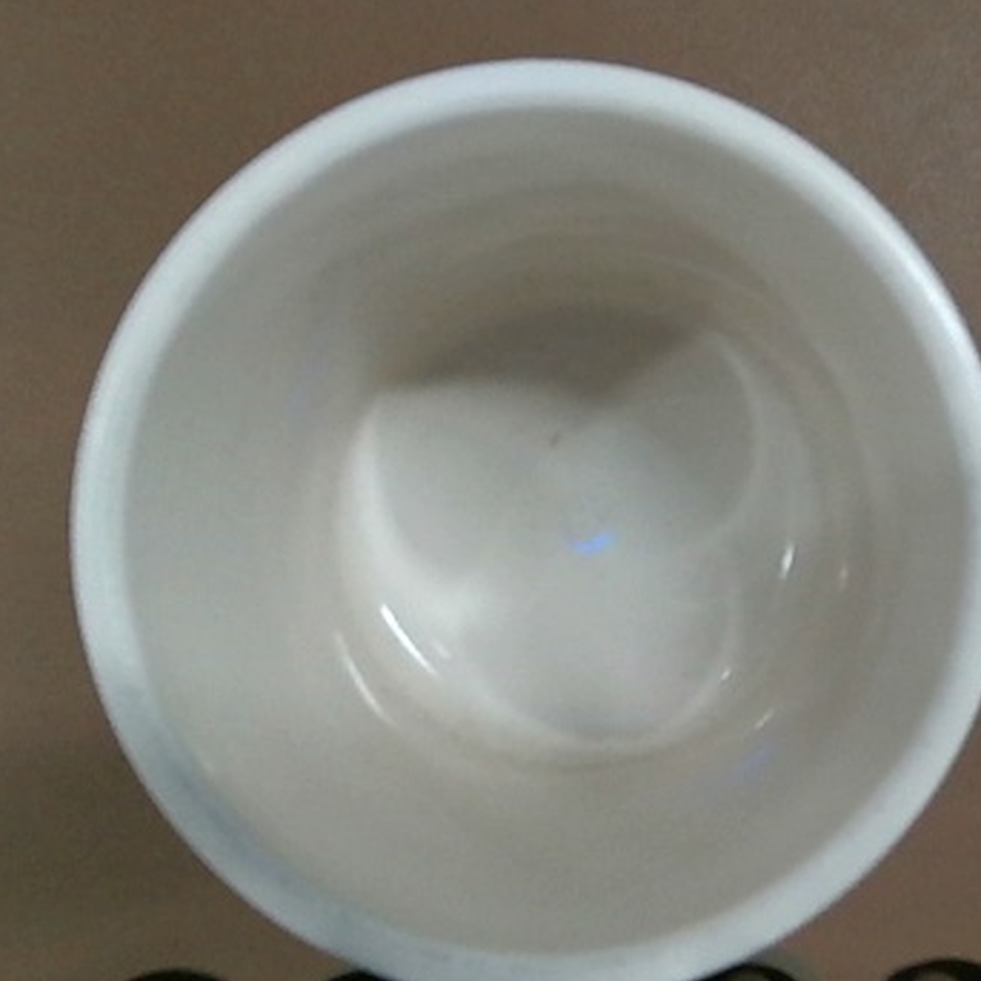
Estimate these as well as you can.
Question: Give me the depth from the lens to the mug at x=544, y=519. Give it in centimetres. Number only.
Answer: 17.6

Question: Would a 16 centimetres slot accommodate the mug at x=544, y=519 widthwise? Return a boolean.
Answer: True

